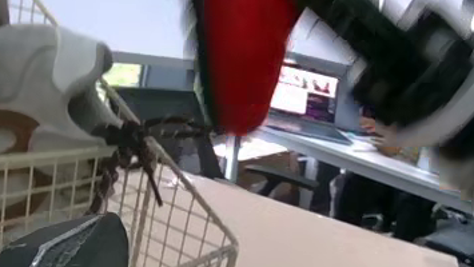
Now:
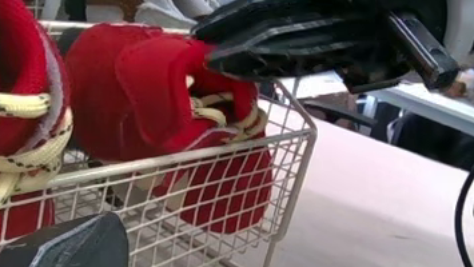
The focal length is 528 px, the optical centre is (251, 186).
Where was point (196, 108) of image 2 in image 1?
hidden
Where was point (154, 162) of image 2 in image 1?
out of view
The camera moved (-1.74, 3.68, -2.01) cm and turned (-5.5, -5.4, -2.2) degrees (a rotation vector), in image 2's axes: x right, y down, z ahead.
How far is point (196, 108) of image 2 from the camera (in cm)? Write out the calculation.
Same point in image 1: hidden, so can't triangulate
Depth by eye ~ 23.4 cm
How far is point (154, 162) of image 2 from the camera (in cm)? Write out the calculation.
Same point in image 1: out of view, so can't triangulate
Depth by eye ~ 21.8 cm
